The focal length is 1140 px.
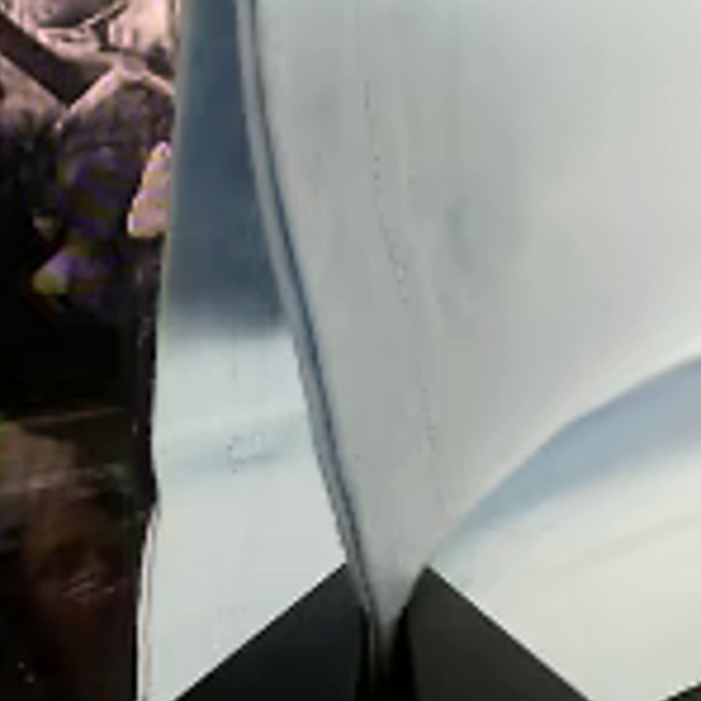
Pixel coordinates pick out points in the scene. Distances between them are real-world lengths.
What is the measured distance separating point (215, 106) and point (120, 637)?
0.471ft

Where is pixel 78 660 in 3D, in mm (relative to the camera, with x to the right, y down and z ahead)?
(-69, 79, 285)

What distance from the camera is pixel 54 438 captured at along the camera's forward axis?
0.24 m

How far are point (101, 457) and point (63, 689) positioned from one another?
0.08 m

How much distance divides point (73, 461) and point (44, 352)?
0.03m

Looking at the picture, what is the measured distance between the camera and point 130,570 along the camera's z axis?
0.905ft

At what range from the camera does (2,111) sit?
197 mm

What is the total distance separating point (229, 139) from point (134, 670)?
0.15 metres

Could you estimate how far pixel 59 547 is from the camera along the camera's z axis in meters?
0.26

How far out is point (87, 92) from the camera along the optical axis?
0.20 metres

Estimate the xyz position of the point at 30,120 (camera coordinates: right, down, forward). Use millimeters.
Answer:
(-56, -40, 200)

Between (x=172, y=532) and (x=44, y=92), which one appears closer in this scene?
(x=44, y=92)

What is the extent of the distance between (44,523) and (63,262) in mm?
67

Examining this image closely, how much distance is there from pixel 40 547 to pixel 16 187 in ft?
0.30

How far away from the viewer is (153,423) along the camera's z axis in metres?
0.25

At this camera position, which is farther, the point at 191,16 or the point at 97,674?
the point at 97,674

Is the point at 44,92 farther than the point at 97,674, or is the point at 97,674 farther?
the point at 97,674

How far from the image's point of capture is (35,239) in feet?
0.70

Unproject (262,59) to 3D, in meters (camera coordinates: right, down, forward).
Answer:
(-0.016, -0.053, 0.209)

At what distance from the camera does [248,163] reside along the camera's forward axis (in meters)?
0.22

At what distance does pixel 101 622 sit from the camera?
0.924 ft
